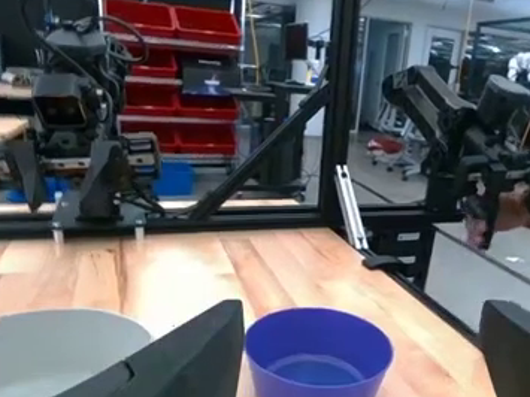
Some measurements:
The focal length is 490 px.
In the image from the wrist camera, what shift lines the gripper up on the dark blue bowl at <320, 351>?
0.013 m left, 0.186 m down

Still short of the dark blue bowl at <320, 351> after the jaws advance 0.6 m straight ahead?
no

